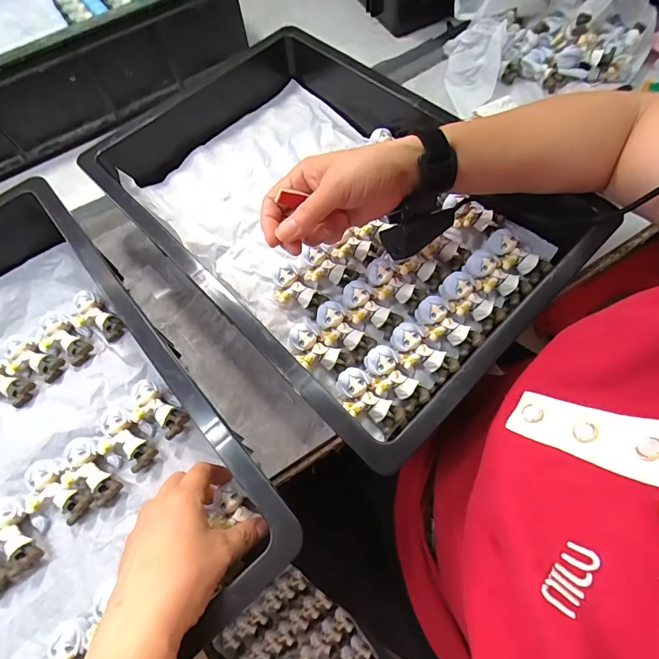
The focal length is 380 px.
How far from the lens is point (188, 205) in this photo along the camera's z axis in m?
0.437

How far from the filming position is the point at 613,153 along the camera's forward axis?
291 mm

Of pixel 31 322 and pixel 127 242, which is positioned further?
pixel 127 242

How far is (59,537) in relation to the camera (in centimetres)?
32.3

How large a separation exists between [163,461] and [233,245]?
0.756 feet

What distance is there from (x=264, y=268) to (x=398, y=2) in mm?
396

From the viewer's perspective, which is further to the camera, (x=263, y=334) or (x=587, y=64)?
(x=587, y=64)

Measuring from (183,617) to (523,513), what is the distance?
186 millimetres

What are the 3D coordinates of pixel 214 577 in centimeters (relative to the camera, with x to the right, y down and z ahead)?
(-6.9, 15.0, 22.8)

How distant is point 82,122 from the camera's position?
0.511 m

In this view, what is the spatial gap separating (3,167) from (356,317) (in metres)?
0.520

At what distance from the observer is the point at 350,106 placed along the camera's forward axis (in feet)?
1.526

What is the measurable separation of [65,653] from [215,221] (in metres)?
0.392

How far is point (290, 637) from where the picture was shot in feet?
2.842

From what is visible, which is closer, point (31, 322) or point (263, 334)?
point (263, 334)

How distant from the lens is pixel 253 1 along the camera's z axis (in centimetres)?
53.0

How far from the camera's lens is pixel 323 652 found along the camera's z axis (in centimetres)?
85.3

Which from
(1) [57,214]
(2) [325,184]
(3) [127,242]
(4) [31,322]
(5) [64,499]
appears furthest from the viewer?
(3) [127,242]

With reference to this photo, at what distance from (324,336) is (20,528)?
304 millimetres

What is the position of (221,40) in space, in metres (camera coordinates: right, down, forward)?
(-0.144, -0.384, 0.502)

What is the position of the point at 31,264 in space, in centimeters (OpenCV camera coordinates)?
(-33.0, -7.2, 41.8)

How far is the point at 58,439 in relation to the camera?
1.152 feet

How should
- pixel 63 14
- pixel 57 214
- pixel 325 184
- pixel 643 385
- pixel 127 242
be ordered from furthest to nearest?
pixel 63 14, pixel 127 242, pixel 57 214, pixel 325 184, pixel 643 385
